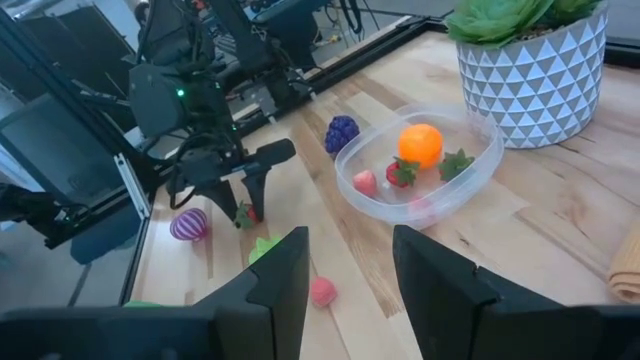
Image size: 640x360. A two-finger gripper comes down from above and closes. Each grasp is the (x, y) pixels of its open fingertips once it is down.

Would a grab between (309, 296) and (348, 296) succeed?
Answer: Yes

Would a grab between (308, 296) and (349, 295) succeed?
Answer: Yes

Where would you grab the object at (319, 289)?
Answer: [[312, 295], [346, 295]]

